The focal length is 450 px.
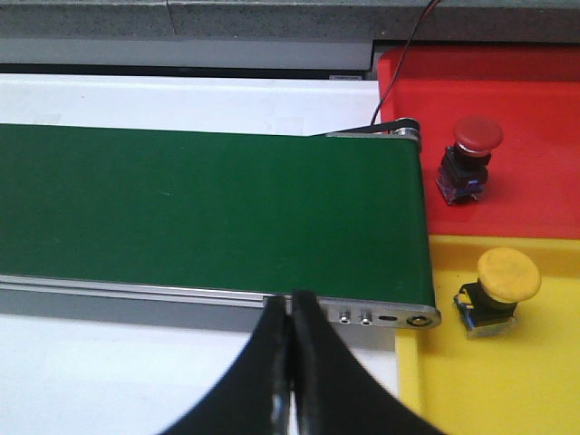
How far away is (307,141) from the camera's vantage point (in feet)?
1.223

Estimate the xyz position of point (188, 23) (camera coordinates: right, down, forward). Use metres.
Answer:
(-0.107, -0.198, 0.485)

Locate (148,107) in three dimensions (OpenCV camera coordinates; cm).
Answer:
(-16.1, -11.5, 52.0)

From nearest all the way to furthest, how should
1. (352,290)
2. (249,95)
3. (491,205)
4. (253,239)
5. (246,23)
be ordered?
(352,290) → (253,239) → (491,205) → (246,23) → (249,95)

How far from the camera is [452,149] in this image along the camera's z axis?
1.279ft

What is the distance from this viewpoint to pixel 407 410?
66mm

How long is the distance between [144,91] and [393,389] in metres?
0.426

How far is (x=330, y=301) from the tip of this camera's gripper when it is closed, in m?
0.174

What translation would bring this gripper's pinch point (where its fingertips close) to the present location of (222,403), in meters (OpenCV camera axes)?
(-0.013, -0.002, -0.048)

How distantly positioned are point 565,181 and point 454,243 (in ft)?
0.500

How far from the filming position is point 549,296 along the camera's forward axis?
352mm

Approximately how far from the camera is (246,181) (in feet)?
1.153

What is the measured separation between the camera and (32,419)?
0.318m

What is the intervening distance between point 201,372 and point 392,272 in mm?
159

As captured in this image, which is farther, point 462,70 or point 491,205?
point 462,70

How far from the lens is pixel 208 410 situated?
0.217ft

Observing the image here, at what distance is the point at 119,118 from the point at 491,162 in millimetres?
402

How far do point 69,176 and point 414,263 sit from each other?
27.7cm

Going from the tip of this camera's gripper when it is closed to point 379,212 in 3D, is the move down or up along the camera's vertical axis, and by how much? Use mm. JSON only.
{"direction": "up", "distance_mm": 28}

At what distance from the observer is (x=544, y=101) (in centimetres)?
48.8

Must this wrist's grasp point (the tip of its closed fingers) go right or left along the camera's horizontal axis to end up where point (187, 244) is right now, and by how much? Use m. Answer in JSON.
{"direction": "left", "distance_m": 0.074}

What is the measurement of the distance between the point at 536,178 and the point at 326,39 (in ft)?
0.835

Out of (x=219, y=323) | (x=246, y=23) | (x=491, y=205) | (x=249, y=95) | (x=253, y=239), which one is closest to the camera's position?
(x=253, y=239)

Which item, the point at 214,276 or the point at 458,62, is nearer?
the point at 214,276

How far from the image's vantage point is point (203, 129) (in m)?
0.494

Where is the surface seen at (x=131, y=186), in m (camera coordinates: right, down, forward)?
(-0.123, -0.016, 0.354)
